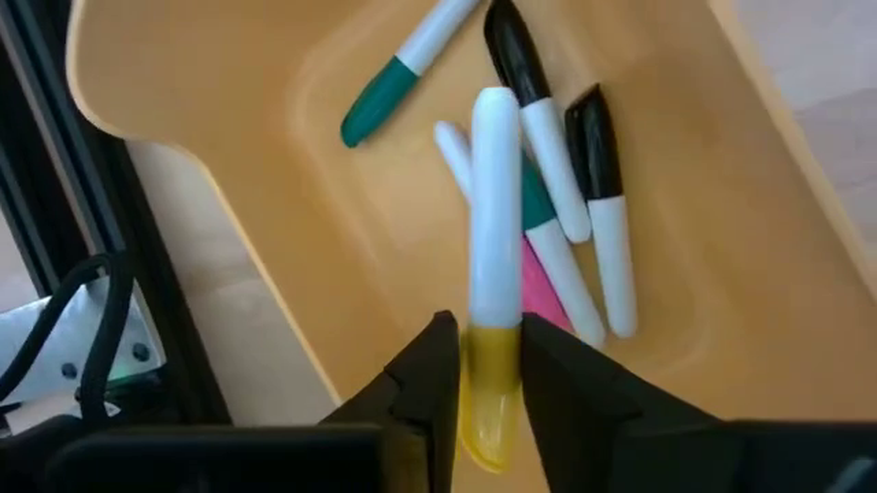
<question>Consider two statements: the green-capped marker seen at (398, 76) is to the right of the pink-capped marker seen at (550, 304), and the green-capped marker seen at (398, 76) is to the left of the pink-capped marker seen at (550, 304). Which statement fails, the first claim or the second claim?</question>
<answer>The first claim</answer>
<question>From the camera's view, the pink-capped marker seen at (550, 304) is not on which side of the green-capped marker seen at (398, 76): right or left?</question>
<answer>Left</answer>
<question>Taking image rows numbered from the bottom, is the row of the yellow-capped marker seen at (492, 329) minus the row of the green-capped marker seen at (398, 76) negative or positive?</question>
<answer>Negative</answer>
